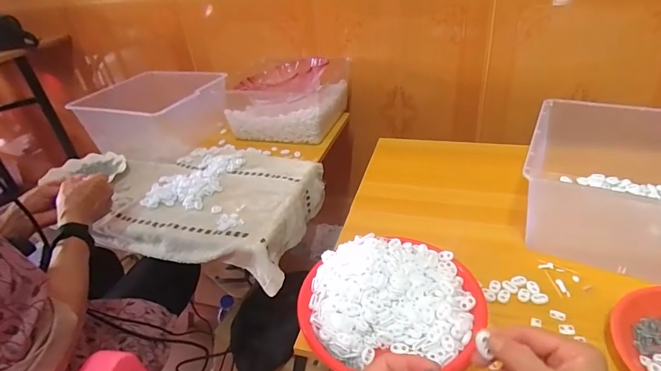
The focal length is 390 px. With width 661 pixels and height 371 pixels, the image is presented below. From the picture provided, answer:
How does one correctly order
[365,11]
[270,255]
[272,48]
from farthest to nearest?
[272,48] > [365,11] > [270,255]

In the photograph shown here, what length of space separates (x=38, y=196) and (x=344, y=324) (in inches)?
23.36

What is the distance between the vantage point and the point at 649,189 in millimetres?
672

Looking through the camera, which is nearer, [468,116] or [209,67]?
[468,116]

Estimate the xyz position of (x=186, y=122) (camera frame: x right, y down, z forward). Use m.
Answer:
(-0.345, -0.152, 0.930)

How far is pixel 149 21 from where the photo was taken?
1.619m

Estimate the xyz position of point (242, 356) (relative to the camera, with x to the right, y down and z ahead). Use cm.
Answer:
(-16.9, 32.7, 74.0)

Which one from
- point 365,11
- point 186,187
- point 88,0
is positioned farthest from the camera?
point 88,0

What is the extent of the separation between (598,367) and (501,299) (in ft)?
0.789

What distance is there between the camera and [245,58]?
1.130 meters

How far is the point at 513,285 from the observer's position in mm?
543

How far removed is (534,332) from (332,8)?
88.9cm

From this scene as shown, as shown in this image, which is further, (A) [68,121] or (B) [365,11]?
(A) [68,121]

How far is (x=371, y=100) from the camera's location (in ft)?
3.598

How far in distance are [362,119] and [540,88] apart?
0.462 meters

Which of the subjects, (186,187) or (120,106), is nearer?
(186,187)

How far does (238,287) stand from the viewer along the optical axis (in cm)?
119.8

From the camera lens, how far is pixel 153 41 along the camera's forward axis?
1.739 m

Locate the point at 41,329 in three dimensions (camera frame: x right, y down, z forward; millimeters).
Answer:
(-325, 163, 437)

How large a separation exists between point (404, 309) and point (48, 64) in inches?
49.94

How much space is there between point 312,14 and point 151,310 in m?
0.786

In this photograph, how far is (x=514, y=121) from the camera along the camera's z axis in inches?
39.86

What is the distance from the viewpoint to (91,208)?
0.626 metres
